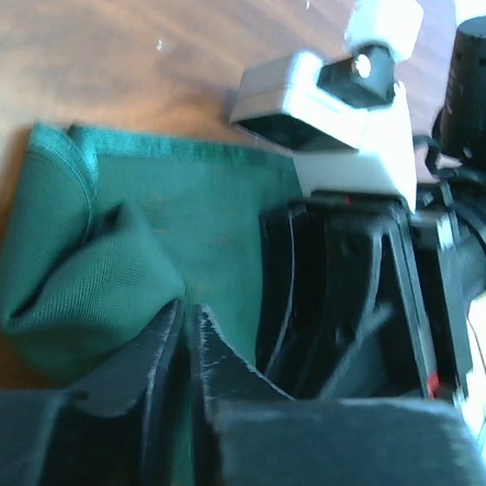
How far are the tips of the gripper jaws from the cloth seen at (x=130, y=222) (cm)?

3.9 cm.

